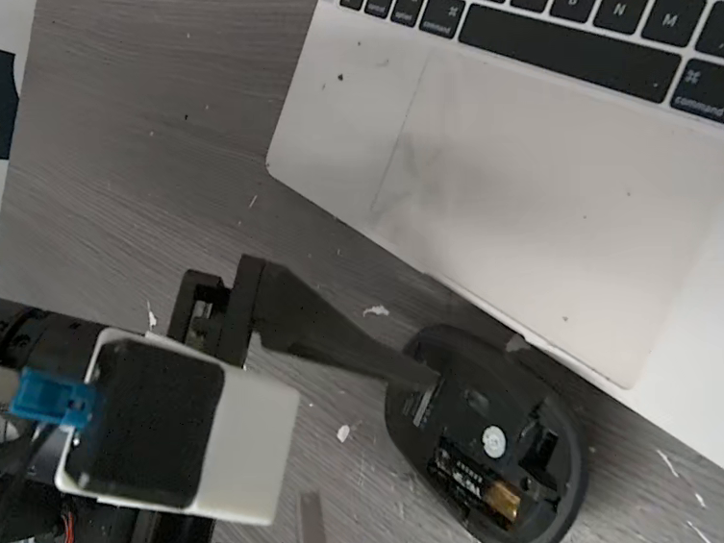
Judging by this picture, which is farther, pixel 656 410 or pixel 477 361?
pixel 477 361

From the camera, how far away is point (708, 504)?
0.734ft

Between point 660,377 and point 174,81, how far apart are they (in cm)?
35.9

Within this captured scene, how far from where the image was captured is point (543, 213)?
0.260 meters

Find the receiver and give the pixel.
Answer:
[311,520]

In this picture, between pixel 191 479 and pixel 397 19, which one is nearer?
pixel 191 479

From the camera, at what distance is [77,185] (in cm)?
53.9

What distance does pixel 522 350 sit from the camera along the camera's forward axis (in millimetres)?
268

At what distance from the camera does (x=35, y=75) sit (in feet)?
2.010

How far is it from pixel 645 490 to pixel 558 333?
0.189 ft

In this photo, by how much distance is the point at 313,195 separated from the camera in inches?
13.41

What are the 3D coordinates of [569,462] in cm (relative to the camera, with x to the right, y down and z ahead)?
(7.0, 6.0, 22.9)

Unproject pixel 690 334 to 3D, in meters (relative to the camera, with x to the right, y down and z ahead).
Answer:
(0.109, 0.019, 0.224)

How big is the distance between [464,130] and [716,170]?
0.330 feet

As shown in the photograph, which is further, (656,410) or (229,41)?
(229,41)

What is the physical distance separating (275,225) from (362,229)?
70 millimetres

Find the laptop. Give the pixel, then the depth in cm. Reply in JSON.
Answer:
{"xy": [541, 204], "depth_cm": 26.0}

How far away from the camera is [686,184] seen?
0.226 meters

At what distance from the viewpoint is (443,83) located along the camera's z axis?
0.955ft
